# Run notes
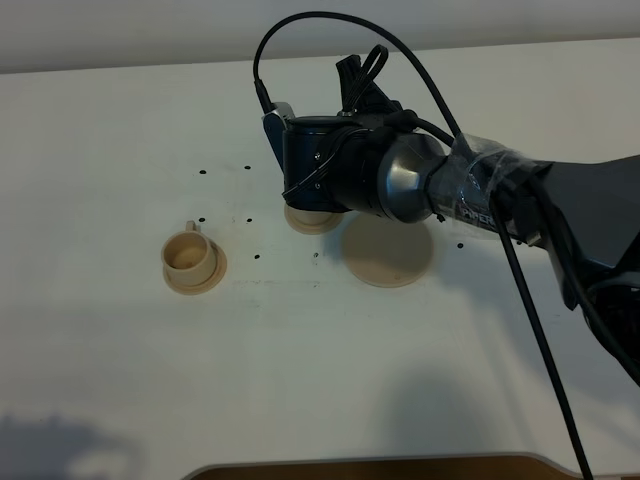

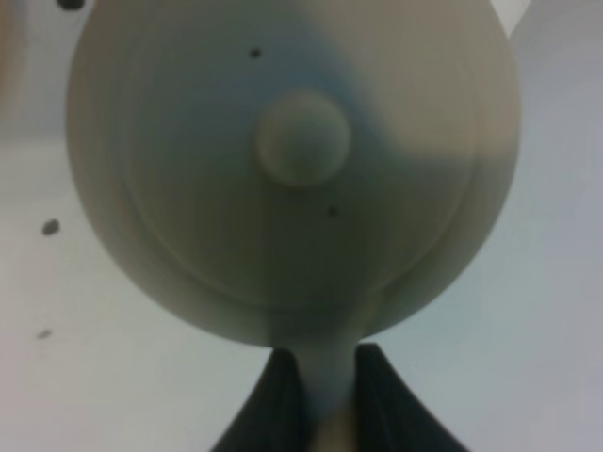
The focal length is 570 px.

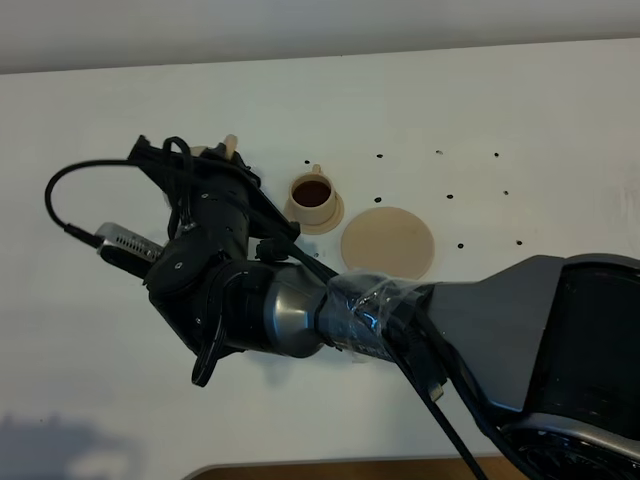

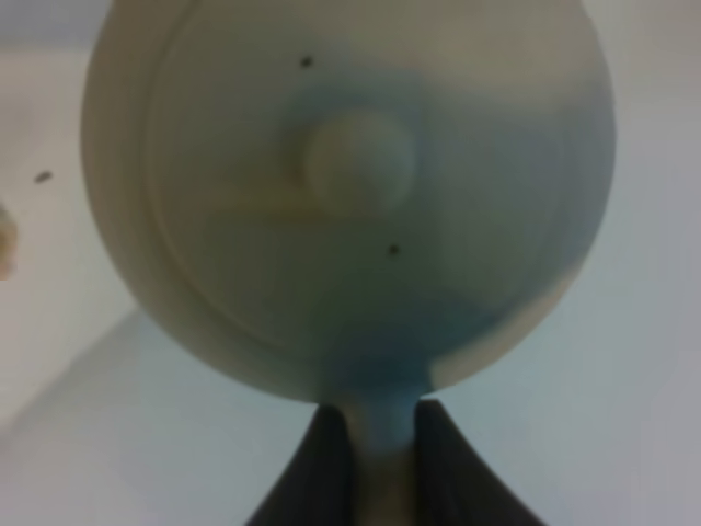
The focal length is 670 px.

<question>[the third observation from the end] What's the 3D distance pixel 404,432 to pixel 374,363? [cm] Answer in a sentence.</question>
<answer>As the crow flies, pixel 404,432 to pixel 374,363 is 2.3 cm.</answer>
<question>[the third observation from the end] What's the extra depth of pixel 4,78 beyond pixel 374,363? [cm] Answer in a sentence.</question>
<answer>Relative to the camera, pixel 4,78 is deeper than pixel 374,363 by 4.6 cm.</answer>
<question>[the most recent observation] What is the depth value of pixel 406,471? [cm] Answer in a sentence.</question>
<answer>The distance from the camera to pixel 406,471 is 10.9 cm.</answer>
